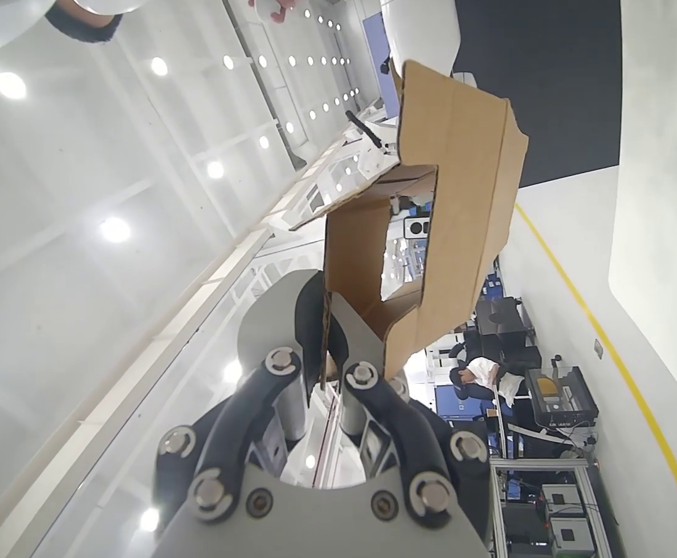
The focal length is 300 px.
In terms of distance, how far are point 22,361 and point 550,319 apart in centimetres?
646.2

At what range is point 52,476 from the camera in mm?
3005

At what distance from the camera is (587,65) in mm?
821

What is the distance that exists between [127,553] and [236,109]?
29.329 ft

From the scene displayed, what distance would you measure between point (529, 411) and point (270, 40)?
979.7cm

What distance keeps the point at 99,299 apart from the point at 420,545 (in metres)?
5.71

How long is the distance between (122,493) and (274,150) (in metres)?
8.33

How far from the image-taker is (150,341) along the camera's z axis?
4.77m

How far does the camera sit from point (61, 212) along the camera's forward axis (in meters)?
3.96

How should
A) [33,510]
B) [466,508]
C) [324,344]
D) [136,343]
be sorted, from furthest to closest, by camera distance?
[136,343], [33,510], [324,344], [466,508]

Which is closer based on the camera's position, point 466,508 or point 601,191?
point 466,508

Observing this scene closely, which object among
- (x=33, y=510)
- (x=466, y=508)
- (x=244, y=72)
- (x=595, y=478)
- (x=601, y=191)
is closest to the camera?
(x=466, y=508)

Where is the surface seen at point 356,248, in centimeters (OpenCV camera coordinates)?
(0.9, -1.5, 14.4)

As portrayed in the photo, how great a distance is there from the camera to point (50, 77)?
151.56 inches

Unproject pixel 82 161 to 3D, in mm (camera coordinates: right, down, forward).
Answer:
(-3950, -1830, 4249)

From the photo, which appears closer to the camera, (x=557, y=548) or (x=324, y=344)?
(x=324, y=344)

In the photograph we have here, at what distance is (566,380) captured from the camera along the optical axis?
2.57 metres

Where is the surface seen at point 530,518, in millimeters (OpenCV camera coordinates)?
(1840, 2272, 2590)

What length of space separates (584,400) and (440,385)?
4070 mm

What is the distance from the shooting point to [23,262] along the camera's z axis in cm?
348.5

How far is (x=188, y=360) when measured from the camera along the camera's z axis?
504.1 centimetres

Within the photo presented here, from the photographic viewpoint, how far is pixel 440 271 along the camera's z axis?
12.9cm
